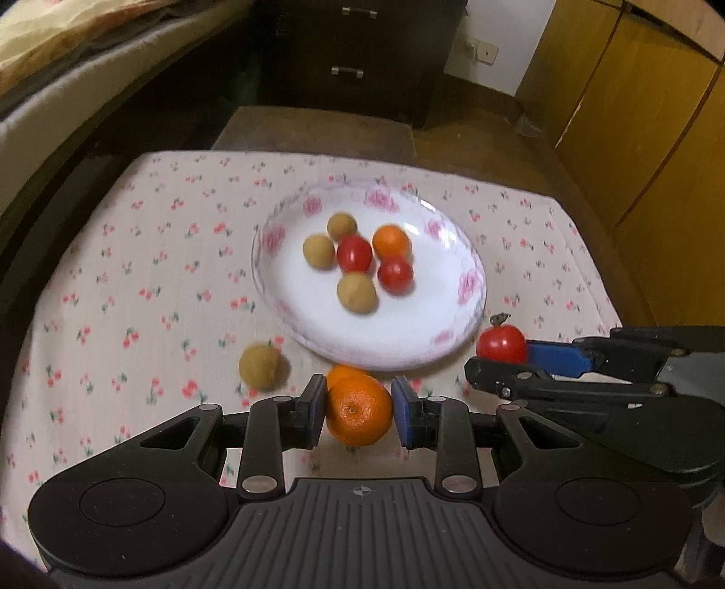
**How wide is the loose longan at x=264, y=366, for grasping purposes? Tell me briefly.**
The loose longan at x=264, y=366: about 2.7 centimeters.

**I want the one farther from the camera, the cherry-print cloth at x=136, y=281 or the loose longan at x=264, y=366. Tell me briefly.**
The cherry-print cloth is more distant.

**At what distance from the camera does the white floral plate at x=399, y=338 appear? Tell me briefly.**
Depth: 25.7 centimeters.

